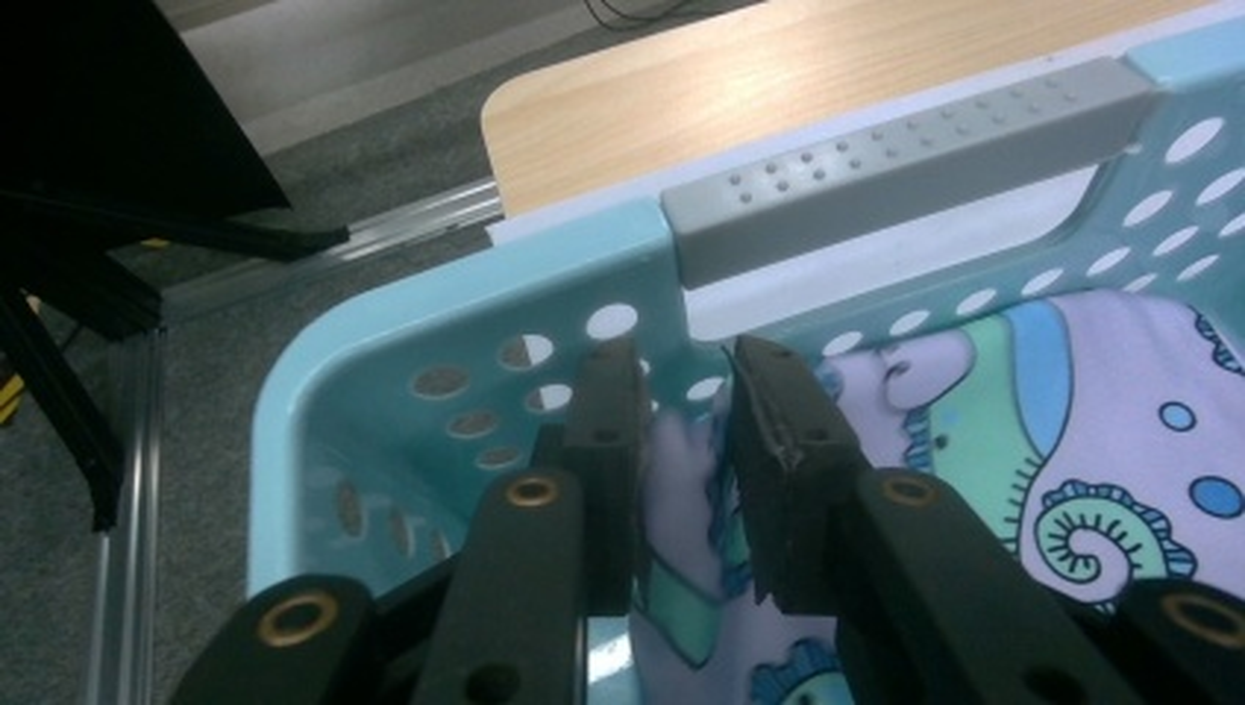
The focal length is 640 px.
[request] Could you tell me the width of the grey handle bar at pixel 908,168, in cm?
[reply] 1.7 centimeters
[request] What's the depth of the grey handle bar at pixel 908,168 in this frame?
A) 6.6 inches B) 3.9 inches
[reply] B
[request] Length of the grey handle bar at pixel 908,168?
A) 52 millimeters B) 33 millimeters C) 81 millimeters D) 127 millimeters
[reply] C
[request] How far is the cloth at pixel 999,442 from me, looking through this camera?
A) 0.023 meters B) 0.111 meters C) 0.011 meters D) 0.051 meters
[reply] B
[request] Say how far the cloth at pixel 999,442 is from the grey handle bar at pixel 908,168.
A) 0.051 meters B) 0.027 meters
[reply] A
